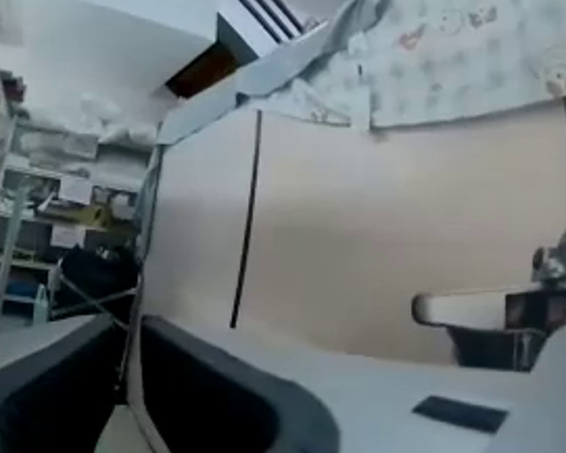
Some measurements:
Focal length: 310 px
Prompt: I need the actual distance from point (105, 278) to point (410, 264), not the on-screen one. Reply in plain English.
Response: Looks like 155.3 cm.

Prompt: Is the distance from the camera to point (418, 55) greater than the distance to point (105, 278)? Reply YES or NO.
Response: NO

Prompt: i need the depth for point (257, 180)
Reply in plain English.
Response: 112.3 cm.

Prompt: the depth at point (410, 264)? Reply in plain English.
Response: 73.7 cm or so.

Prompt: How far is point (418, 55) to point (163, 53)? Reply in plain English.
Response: approx 215.0 cm

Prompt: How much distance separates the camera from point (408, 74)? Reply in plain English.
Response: The depth is 72.5 cm.

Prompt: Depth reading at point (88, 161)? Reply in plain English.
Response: Roughly 234.5 cm from the viewpoint.

